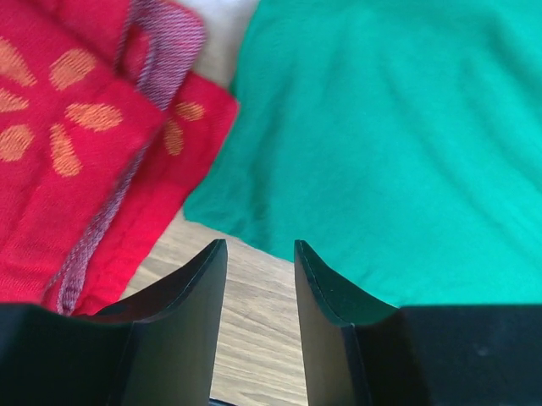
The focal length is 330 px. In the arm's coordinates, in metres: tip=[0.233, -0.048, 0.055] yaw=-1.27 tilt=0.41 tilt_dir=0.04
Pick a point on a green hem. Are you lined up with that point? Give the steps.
Green hem: at (254, 237)
Going straight down, the gripper lands at: (253, 204)
Offset right in the picture ≈ 0.000 m
Offset up in the picture ≈ -0.022 m
Picture right, in the arm's axes = (cos(yaw), sin(yaw)) = (cos(-1.27), sin(-1.27)) = (0.296, -0.955)
Picture up, in the arm's axes = (-sin(yaw), cos(yaw)) = (0.955, 0.296)
Move = offset right × picture right + offset up × picture up = 0.000 × (0.296, -0.955) + (-0.022) × (0.955, 0.296) = (-0.021, -0.007) m
Target = tip + move = (0.233, -0.048) + (-0.021, -0.007) = (0.212, -0.055) m
Length of the move = √((-0.021)² + (-0.007)²) = 0.022 m
Lined up (within 0.02 m)? 0.022 ≥ 0.02, so no
